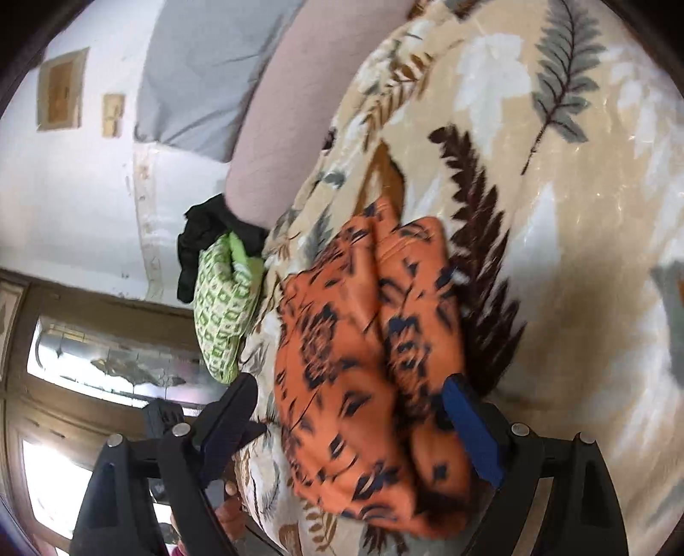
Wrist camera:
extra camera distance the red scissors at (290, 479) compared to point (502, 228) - No red scissors in this image.
